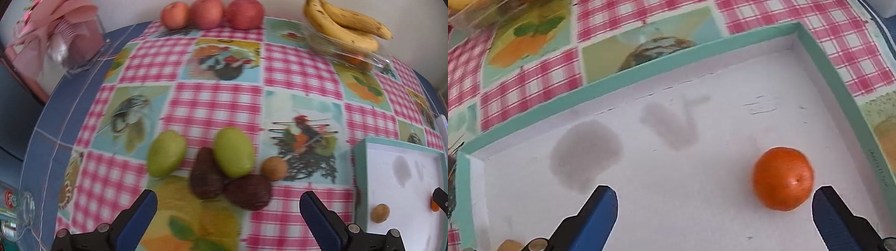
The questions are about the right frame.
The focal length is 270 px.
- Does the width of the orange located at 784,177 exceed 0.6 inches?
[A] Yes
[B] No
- A
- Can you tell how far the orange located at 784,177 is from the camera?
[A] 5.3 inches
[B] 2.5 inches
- A
